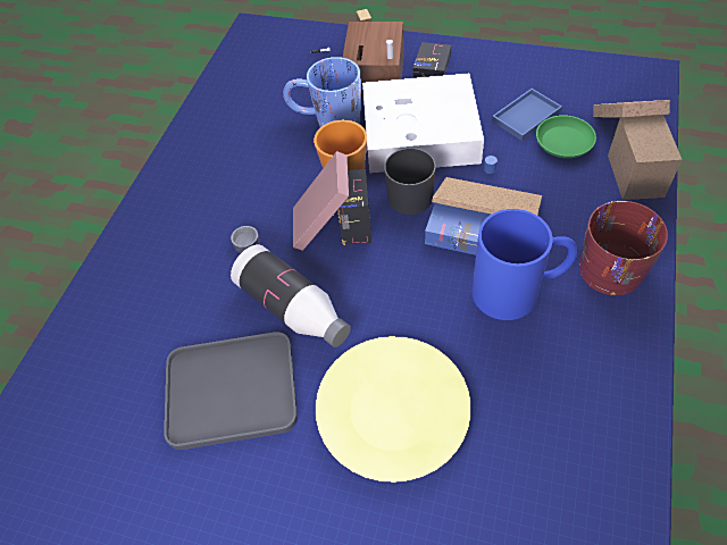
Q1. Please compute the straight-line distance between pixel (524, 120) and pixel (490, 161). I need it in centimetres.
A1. 11.2

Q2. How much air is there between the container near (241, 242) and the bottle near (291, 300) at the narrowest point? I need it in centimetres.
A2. 3.1

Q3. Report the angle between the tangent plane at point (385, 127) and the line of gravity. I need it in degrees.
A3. 90

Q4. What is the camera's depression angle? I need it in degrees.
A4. 55

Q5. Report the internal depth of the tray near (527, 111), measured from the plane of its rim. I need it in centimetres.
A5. 0.8

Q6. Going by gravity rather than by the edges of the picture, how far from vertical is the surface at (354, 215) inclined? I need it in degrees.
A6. 0

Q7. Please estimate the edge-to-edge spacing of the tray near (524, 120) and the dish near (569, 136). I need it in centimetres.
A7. 0.5

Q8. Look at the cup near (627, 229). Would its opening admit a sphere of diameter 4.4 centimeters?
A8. yes

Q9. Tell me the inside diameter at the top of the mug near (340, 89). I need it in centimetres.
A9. 6.8

